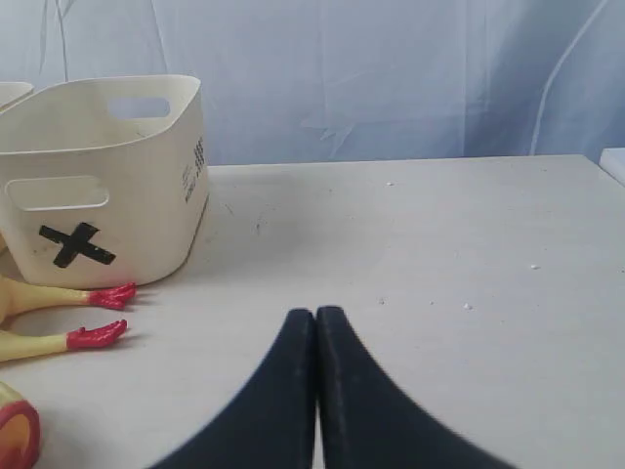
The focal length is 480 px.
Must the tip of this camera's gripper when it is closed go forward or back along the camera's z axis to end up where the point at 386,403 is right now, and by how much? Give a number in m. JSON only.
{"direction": "back", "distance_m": 0.045}

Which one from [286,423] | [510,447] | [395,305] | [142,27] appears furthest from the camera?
[142,27]

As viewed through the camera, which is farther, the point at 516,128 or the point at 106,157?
the point at 516,128

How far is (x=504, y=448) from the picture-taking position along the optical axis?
297 millimetres

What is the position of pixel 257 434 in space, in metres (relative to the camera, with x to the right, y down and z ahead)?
(-0.007, 0.031, 0.067)

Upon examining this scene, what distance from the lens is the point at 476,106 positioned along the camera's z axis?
722mm

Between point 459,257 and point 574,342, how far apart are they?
0.127 m

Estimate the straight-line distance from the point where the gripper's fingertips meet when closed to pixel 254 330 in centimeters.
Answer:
28.0

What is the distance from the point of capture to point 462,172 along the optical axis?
631 mm

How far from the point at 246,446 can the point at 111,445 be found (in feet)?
0.951

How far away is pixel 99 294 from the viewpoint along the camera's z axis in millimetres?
426

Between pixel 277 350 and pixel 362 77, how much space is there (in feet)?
2.147

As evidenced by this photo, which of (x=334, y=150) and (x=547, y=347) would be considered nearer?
(x=547, y=347)

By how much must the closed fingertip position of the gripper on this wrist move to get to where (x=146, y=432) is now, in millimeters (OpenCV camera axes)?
(-107, 106, 192)

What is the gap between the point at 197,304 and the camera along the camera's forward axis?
1.370 ft

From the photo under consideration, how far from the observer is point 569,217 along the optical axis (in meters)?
0.526

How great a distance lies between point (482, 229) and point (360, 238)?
0.427ft

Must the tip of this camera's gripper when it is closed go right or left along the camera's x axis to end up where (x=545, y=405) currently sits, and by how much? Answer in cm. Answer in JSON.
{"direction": "right", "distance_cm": 15.4}

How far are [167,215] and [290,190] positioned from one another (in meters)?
0.223

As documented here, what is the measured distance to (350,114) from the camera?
0.727 meters

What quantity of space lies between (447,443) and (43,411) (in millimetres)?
345

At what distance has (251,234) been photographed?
515 millimetres

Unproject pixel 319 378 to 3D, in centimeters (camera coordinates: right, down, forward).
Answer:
(0.2, 3.4, 9.9)

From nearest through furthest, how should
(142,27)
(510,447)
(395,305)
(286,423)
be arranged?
1. (286,423)
2. (510,447)
3. (395,305)
4. (142,27)

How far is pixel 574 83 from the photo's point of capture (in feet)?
2.332

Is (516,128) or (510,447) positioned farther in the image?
(516,128)

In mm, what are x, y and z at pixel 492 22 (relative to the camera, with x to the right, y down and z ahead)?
(253, -267, 678)
